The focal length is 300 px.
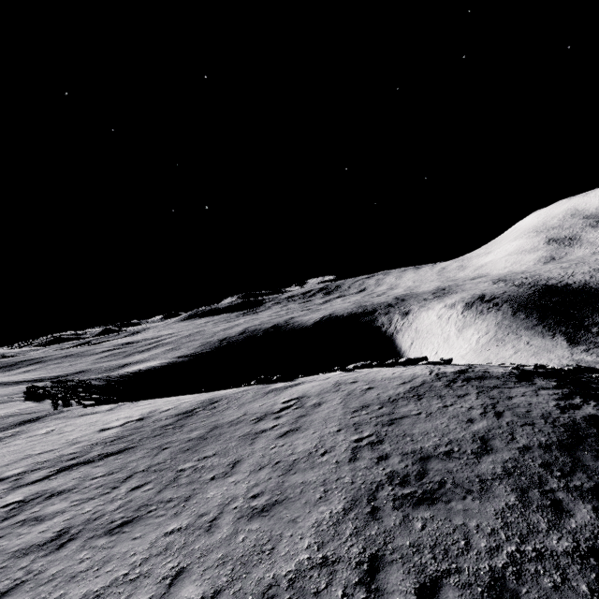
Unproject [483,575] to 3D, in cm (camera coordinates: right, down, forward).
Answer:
(336, 503, 547)

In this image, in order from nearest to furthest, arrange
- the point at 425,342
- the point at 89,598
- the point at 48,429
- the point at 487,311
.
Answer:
the point at 89,598
the point at 48,429
the point at 487,311
the point at 425,342

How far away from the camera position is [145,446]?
43.9ft

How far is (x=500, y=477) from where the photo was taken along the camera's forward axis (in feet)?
26.0

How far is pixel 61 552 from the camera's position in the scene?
304 inches

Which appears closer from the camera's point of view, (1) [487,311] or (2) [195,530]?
(2) [195,530]

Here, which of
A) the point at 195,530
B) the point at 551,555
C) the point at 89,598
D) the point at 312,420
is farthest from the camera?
the point at 312,420

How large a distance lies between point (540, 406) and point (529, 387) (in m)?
2.85

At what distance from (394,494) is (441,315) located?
79.3 metres

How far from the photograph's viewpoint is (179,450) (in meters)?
12.3

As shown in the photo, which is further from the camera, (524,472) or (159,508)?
(159,508)

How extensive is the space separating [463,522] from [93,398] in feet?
99.6

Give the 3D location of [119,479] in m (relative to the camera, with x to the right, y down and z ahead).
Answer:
(-6.55, 6.55, 10.89)

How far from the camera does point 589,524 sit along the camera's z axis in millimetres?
6250

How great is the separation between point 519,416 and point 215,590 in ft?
36.0

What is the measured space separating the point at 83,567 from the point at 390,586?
7.04 metres

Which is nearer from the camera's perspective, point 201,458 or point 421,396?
point 201,458

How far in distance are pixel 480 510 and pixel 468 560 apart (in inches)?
58.6

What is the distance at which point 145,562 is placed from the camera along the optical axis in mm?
6867

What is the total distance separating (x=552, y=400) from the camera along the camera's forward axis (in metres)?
12.3

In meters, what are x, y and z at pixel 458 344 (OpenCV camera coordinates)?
(35.16, 10.06, 66.38)

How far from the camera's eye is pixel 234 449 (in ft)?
37.8

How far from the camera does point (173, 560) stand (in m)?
6.80
